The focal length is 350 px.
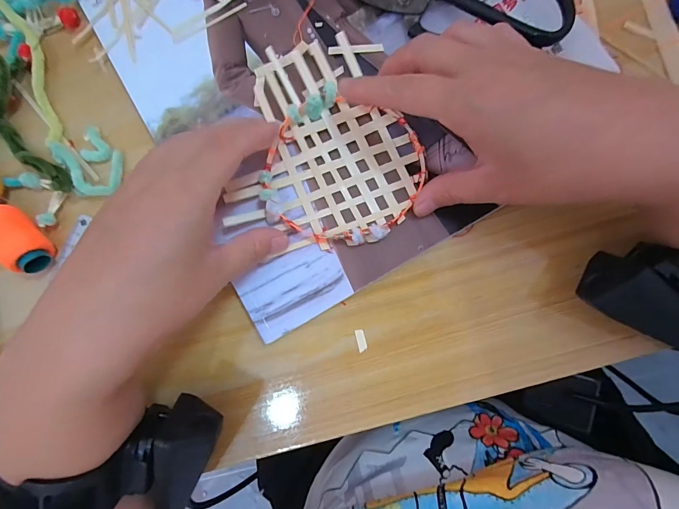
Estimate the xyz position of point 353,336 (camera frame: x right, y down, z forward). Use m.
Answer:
(0.009, 0.055, 0.235)

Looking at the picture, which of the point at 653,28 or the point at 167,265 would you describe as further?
the point at 653,28

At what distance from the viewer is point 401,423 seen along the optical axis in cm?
30.1

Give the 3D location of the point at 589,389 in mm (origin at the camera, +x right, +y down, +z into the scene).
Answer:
(203, 109, 282)

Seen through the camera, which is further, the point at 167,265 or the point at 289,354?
the point at 289,354

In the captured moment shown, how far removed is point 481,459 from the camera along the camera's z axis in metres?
0.25

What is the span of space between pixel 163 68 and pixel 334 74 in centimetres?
12.7

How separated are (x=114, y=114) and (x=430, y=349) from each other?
0.29 meters

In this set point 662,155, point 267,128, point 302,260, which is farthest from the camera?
point 302,260

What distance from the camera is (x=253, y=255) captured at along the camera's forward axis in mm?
212

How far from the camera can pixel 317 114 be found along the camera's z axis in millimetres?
239

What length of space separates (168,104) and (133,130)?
36mm

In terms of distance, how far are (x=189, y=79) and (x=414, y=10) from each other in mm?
165

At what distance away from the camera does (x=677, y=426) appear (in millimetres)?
831

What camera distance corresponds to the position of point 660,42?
227 millimetres

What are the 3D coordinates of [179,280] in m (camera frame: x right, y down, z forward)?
(-0.077, 0.012, 0.167)

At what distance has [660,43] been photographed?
0.23 metres

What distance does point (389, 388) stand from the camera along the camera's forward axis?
0.760ft

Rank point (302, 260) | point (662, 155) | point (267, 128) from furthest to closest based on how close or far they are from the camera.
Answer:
point (302, 260) > point (267, 128) > point (662, 155)

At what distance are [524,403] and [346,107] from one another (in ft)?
0.93

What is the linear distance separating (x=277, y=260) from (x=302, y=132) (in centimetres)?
9.0

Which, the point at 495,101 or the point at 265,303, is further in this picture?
the point at 265,303

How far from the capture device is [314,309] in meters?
0.23
